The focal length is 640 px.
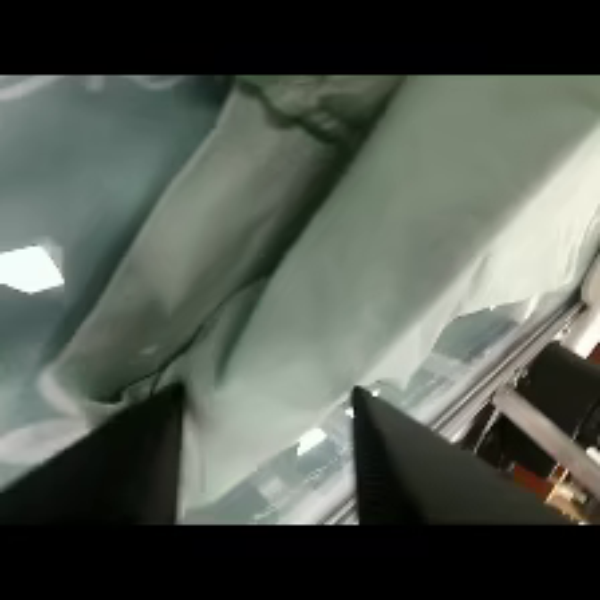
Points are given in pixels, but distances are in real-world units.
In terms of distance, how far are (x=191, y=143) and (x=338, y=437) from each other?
8.78 inches

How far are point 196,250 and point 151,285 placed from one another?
0.055ft

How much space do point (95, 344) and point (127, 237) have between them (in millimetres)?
31

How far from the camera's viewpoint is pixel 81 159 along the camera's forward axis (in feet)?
0.458

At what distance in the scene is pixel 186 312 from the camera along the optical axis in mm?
192

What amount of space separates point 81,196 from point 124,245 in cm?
2.0

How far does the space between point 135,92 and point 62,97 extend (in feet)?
0.059

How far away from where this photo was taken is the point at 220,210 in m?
0.181

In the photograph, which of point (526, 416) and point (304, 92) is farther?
point (526, 416)

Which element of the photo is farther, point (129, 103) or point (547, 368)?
point (547, 368)

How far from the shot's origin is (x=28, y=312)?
5.85 inches

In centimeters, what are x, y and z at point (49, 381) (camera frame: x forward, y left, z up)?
(16.4, 5.9, -1.8)

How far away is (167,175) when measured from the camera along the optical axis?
0.161 metres

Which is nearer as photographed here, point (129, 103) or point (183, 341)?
point (129, 103)

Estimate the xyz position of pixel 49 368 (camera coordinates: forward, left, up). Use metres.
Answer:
(0.162, 0.058, -0.015)

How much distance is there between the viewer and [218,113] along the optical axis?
0.163 meters

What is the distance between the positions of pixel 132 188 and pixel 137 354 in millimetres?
52

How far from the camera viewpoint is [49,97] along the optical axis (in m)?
0.127

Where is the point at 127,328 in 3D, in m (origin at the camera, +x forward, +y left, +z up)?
(0.176, 0.042, -0.005)

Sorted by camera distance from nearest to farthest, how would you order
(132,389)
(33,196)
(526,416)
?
(33,196), (132,389), (526,416)

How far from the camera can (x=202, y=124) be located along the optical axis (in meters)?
0.161

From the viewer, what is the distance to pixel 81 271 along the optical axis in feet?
0.508

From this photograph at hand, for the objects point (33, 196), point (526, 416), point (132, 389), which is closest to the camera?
point (33, 196)
